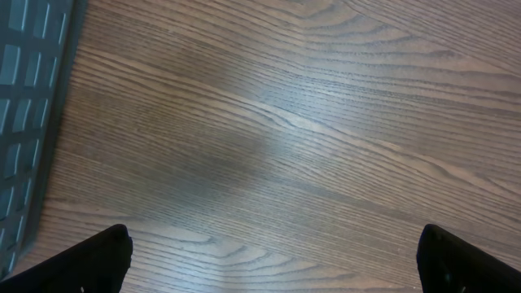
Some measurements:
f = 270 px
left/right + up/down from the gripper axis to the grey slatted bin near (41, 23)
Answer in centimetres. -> Go 15.9 cm left and 7.0 cm up.
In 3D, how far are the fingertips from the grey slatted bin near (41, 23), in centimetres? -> 22.2 cm away.
